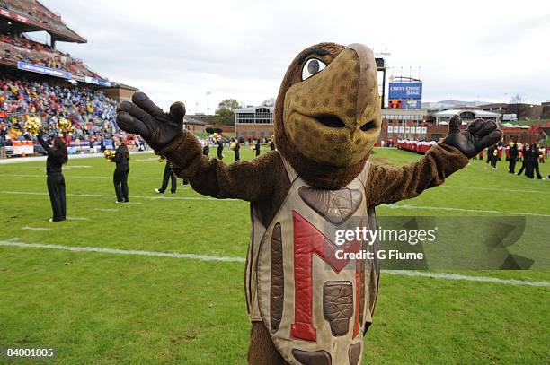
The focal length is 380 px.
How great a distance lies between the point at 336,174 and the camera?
1.88 meters

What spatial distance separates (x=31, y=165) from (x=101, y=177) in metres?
6.42

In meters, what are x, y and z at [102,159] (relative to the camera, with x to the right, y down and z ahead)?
(-10.81, -1.46, 23.81)

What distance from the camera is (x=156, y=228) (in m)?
7.16

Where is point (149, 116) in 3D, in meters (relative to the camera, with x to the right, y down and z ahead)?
(-0.57, -0.30, 1.73)

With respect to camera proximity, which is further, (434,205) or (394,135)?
(394,135)

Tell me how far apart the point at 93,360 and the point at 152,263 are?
2.22m

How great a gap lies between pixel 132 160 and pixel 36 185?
33.8ft

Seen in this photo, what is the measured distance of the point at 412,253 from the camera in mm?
3832

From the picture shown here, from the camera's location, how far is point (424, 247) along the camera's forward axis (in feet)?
19.9

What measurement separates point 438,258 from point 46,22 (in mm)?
46544

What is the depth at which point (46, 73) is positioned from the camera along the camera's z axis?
34.1 meters

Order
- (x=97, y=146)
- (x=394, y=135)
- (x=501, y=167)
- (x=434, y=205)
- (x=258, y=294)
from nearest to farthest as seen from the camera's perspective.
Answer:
(x=258, y=294) → (x=434, y=205) → (x=501, y=167) → (x=97, y=146) → (x=394, y=135)

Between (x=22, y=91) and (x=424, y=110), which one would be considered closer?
(x=22, y=91)

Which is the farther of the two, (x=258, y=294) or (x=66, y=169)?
(x=66, y=169)

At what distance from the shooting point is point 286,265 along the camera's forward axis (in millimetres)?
1896

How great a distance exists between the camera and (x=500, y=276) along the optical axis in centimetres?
510

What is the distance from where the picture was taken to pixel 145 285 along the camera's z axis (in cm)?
454

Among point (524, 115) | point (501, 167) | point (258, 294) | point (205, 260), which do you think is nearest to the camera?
point (258, 294)

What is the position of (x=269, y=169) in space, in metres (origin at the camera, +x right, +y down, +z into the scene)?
(-0.03, -0.07, 2.05)

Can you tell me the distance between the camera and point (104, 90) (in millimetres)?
49719

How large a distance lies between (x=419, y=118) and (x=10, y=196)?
2384 inches

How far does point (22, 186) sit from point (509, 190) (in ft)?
51.6
